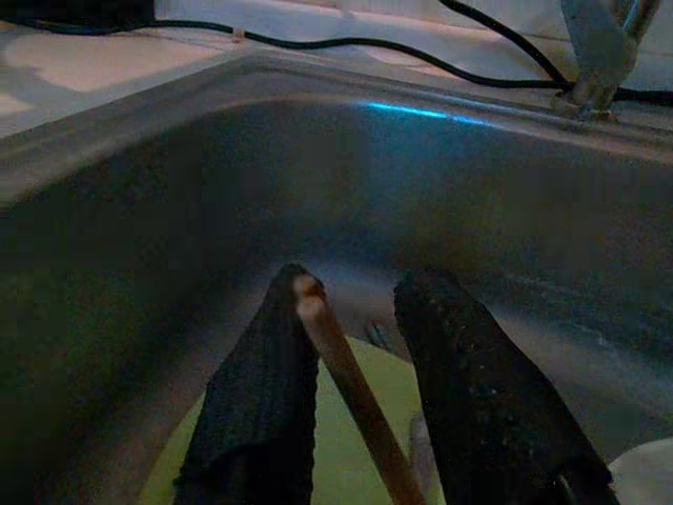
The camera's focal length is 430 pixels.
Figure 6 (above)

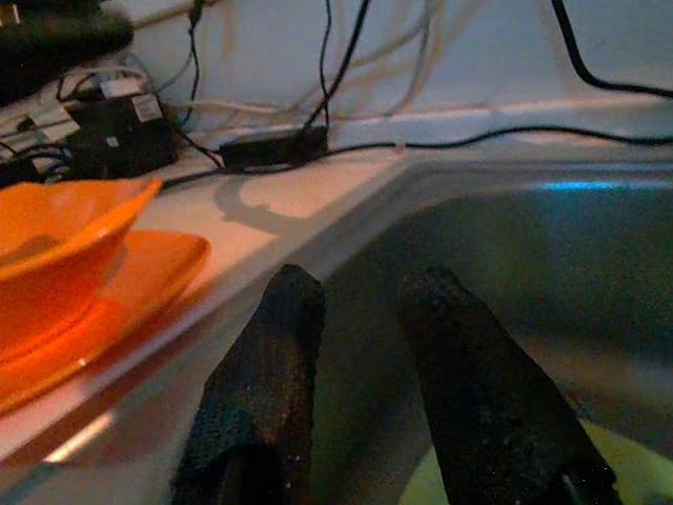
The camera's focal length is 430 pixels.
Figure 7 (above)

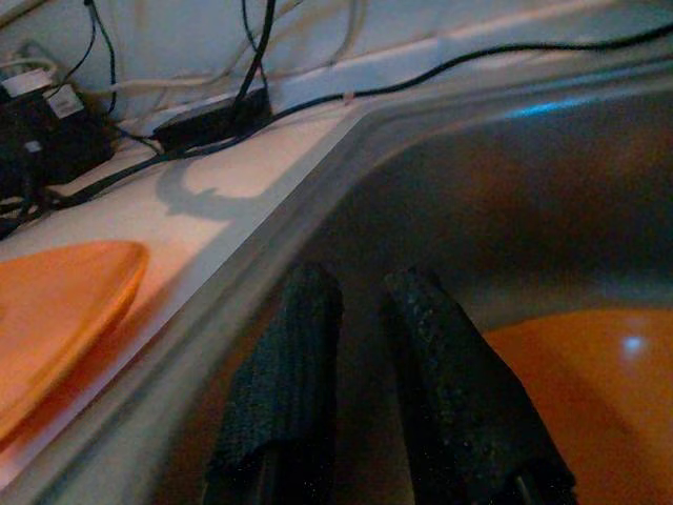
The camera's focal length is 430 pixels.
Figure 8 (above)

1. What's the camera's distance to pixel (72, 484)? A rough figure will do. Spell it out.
One hundred thirty millimetres
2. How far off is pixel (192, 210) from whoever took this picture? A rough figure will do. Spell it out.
Three hundred ten millimetres
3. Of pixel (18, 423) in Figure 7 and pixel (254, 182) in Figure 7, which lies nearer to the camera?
Pixel (18, 423) in Figure 7
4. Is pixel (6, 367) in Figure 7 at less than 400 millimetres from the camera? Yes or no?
Yes
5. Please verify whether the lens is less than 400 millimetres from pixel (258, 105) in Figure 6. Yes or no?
Yes
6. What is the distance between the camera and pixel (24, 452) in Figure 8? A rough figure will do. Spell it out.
One hundred fifty-three millimetres
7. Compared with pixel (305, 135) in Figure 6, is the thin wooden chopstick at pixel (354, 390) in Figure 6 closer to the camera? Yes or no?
Yes
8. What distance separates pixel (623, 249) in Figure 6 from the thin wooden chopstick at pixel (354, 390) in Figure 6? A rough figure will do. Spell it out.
Two hundred seventy millimetres
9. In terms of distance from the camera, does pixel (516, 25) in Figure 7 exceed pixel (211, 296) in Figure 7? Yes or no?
Yes
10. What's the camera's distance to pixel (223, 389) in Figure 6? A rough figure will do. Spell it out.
Sixty-six millimetres
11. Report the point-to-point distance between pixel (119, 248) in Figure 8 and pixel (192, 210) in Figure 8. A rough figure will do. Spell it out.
Seventy-seven millimetres
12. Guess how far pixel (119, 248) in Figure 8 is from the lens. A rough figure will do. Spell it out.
Two hundred forty-one millimetres
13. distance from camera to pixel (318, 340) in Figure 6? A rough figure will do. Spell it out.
Seventy-eight millimetres
